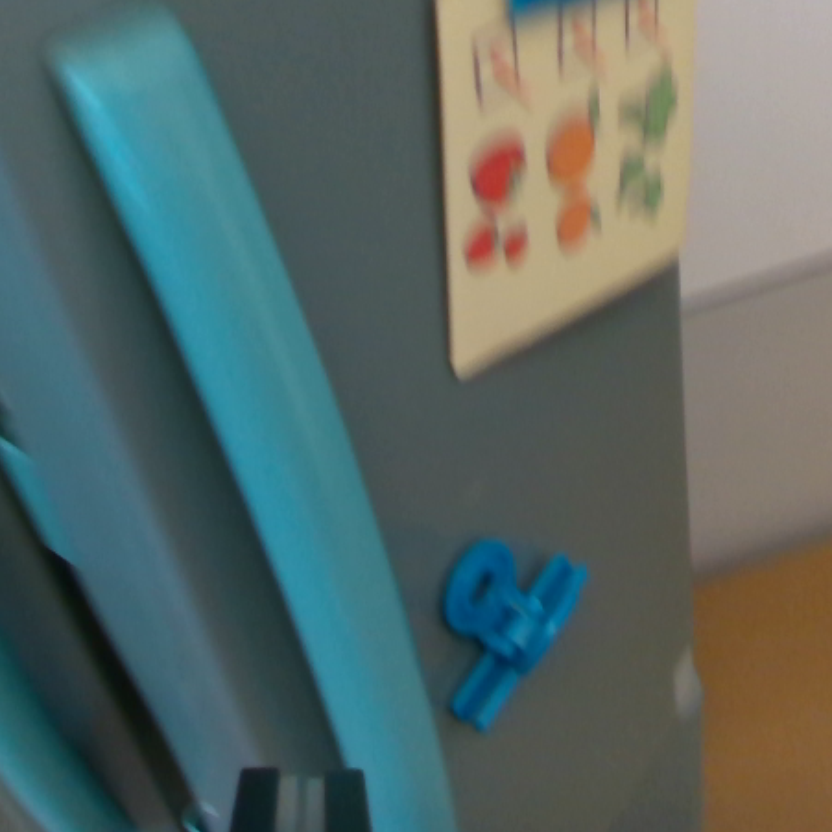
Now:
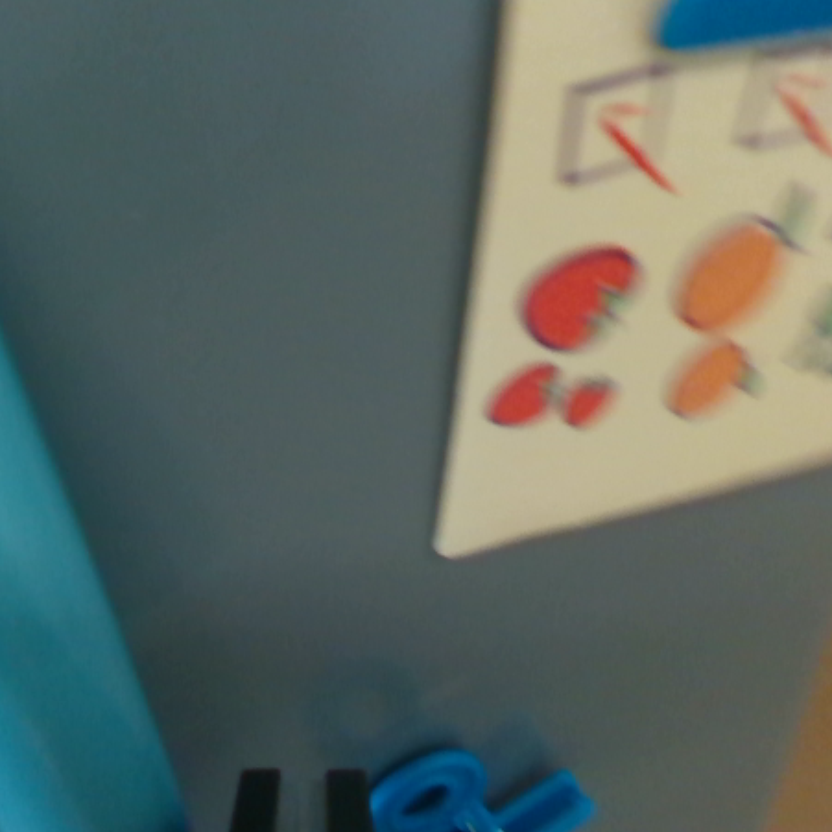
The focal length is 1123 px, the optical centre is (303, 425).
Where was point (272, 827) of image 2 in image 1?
on the gripper
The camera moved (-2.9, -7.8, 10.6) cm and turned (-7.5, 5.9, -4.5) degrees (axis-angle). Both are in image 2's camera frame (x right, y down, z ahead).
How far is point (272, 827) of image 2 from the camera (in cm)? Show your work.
Same point in image 1: it moves with the camera, so can't triangulate
Estimated depth ≈ 12.7 cm
